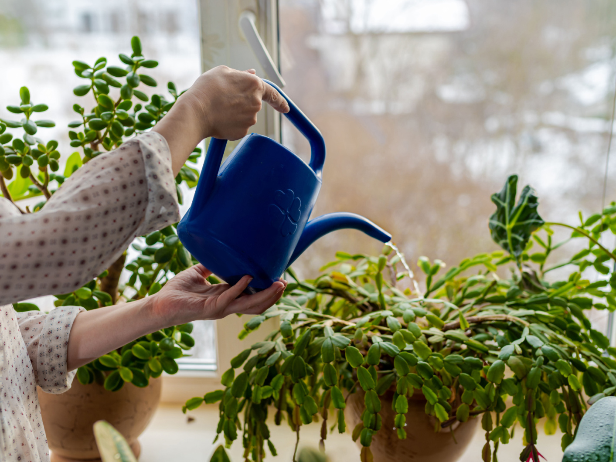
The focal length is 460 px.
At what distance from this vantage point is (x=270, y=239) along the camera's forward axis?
19.6 inches

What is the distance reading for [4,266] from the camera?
382 mm

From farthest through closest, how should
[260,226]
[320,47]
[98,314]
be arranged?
[320,47] > [98,314] > [260,226]

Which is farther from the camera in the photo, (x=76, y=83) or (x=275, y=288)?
(x=76, y=83)

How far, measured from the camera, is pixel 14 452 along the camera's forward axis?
20.9 inches

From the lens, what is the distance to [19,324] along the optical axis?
66cm

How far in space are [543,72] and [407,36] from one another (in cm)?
31

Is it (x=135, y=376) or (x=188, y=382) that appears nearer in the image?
(x=135, y=376)

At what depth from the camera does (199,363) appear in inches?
46.2

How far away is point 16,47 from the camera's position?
103cm

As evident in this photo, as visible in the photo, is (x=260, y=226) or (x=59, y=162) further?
(x=59, y=162)

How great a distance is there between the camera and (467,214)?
110 centimetres

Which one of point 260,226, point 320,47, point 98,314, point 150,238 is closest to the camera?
point 260,226

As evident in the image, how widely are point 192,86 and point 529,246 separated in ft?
2.46

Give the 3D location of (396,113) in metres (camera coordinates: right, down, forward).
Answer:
(0.20, -0.27, 1.06)

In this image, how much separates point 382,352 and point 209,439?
529 mm

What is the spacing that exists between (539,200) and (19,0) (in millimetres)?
1259

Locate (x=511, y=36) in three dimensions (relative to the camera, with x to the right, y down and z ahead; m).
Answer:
(0.44, -0.42, 1.01)

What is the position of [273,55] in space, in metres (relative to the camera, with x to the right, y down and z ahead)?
(-0.08, -0.38, 1.01)

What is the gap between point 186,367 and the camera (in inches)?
45.8

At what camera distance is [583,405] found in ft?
2.45

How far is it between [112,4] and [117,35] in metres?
0.06

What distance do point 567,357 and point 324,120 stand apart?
2.21 feet
